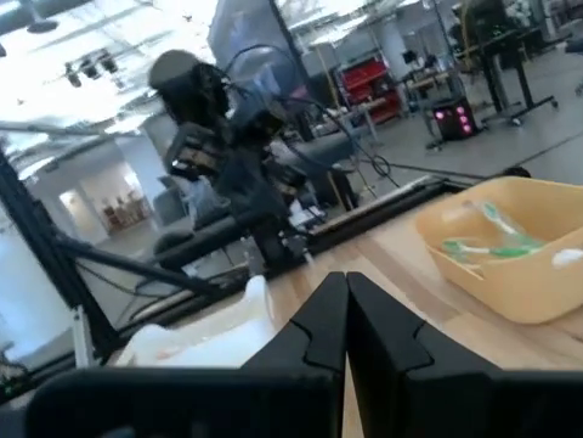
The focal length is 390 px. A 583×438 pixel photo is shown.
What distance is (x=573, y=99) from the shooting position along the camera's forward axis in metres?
3.73

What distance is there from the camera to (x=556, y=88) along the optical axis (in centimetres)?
405.6

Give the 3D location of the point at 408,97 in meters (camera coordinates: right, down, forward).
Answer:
(1.301, -1.335, 4.286)

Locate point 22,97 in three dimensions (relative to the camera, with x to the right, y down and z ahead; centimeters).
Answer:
(-262.6, -118.2, 392.6)

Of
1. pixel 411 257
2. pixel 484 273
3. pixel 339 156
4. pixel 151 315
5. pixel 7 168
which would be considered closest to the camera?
pixel 484 273

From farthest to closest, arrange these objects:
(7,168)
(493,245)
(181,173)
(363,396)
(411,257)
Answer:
(7,168)
(411,257)
(493,245)
(181,173)
(363,396)

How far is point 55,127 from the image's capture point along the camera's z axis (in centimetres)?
401.0

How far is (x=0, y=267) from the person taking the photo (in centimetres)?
374.4

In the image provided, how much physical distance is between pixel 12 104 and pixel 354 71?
345.7cm

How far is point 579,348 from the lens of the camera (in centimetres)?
29.9

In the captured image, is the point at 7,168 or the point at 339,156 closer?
the point at 7,168

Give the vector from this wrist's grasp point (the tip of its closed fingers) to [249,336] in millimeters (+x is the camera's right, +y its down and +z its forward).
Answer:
(-61, 109, 323)

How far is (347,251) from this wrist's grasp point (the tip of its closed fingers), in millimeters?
612

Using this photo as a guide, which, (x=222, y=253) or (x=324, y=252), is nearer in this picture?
(x=324, y=252)

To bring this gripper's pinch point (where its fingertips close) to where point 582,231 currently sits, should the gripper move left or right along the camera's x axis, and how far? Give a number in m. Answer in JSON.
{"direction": "right", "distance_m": 0.224}

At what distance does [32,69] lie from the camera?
12.820 ft

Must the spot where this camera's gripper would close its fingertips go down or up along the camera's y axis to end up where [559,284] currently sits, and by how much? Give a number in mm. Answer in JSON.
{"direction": "down", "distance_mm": 36}

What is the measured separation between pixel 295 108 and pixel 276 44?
0.18m

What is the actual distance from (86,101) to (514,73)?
442.3cm

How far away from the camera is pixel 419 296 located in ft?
1.54

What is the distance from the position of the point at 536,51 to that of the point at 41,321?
5775 millimetres

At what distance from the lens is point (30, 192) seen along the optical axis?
0.70 meters

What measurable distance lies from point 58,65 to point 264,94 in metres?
4.39

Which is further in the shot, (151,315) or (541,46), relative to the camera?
(541,46)

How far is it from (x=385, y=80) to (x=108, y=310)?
4164 mm

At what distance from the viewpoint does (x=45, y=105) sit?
3.98 m

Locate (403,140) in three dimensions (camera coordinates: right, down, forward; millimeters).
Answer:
(1399, -970, 4812)
